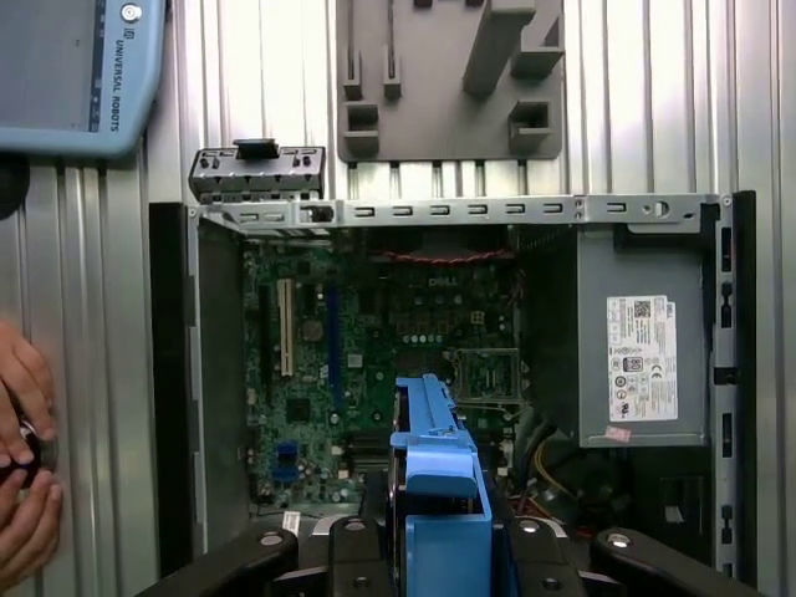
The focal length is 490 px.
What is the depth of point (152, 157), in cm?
45.8
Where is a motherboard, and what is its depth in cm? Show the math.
Position in the image: (341, 322)
Endpoints: (247, 377), (527, 371)
Span in pixels = √((527 - 247)² + (377 - 371)²) = 280 px
Actual span ≈ 24.9 cm
Depth = focal length · actual span / span in pixels = 490 · 24.9 / 280 = 43.6 cm
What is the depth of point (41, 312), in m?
0.47
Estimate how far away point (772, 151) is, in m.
0.45
